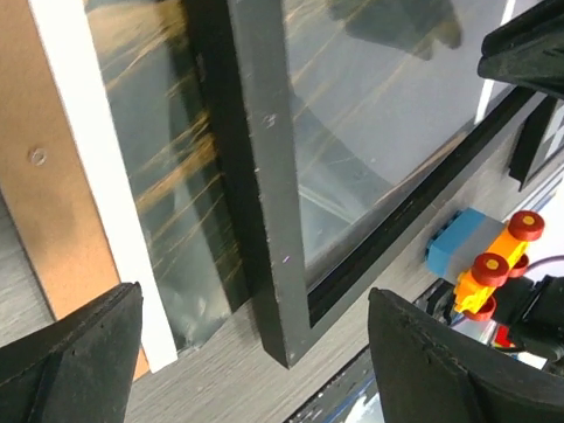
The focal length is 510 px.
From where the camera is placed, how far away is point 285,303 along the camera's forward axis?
0.24 meters

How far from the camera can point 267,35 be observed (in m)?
0.15

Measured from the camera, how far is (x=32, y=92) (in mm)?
130

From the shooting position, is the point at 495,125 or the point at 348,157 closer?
the point at 348,157

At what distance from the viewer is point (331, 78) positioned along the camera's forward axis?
22.7cm

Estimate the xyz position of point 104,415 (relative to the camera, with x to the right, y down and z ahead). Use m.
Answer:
(-0.039, 0.045, 0.107)

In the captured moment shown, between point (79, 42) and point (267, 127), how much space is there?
6.4 centimetres

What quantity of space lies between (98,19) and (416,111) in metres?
0.22

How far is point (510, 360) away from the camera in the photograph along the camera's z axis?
87mm

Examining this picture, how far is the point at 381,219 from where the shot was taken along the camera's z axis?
0.34m

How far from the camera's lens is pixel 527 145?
505 mm

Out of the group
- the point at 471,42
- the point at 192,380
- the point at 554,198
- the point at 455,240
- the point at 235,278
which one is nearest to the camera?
the point at 235,278

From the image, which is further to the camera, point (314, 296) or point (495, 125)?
point (495, 125)

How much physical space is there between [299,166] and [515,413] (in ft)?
0.60

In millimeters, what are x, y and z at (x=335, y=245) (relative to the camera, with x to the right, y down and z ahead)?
(32, 21, 308)

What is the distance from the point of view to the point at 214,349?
262 millimetres

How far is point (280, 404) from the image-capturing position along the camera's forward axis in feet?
1.22

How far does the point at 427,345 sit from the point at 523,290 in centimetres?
52.9

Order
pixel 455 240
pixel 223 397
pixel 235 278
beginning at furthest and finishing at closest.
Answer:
pixel 455 240
pixel 223 397
pixel 235 278

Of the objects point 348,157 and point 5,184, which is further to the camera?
point 348,157

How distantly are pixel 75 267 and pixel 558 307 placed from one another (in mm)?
517

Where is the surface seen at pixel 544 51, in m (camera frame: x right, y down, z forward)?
(0.136, -0.082, 0.269)

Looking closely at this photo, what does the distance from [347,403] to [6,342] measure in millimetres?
388
